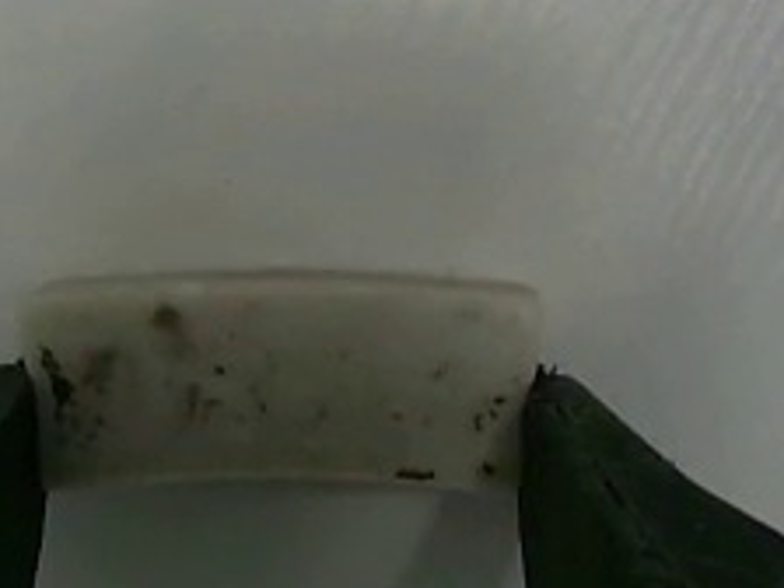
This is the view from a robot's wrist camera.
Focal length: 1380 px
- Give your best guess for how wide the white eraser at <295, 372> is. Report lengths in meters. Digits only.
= 0.021
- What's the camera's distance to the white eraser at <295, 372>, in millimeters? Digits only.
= 138
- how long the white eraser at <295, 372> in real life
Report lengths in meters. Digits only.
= 0.050
